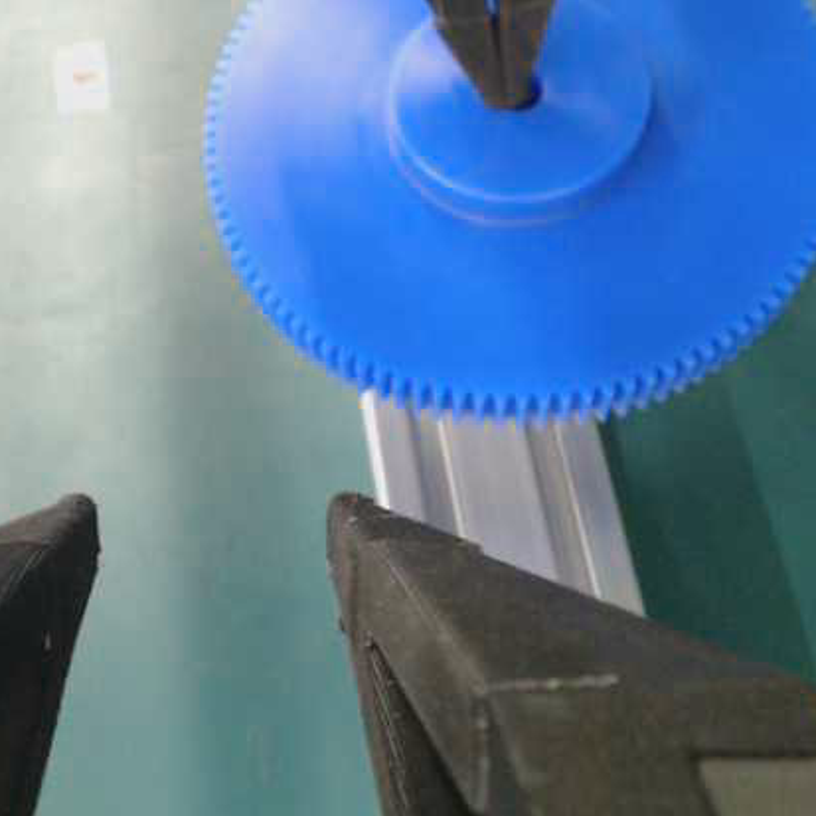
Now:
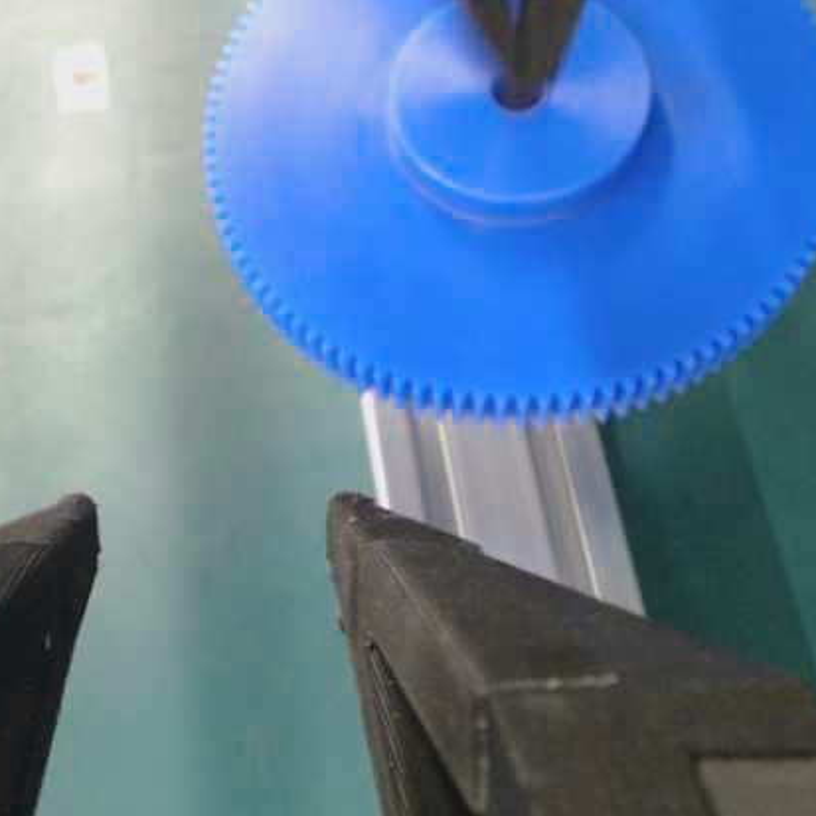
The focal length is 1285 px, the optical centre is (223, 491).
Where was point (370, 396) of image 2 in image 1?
[370, 396]
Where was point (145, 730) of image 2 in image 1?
[145, 730]
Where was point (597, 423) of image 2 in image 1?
[597, 423]
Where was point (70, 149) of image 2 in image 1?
[70, 149]
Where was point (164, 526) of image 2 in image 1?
[165, 526]
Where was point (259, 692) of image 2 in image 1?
[260, 692]
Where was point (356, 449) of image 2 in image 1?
[357, 449]
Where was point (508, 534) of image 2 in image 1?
[508, 534]
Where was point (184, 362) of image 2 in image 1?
[185, 362]
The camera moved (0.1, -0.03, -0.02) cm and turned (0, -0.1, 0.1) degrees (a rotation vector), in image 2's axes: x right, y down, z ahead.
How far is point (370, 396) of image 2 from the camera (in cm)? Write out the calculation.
Same point in image 1: (370, 396)
Lens distortion: small
With the camera's turn undone = (370, 396) rotated by (0, 0.1, -0.1) degrees = (372, 396)
Disparity in x = 372 - 370 = 2 px, too small to triangulate
Estimated depth ≈ 36.4 cm
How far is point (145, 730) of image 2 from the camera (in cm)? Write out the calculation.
Same point in image 1: (145, 730)
Lens distortion: small
With the camera's turn undone = (145, 730) rotated by (0, 0.1, -0.1) degrees = (148, 730)
Disparity in x = 148 - 145 = 3 px, too small to triangulate
Estimated depth ≈ 34.2 cm
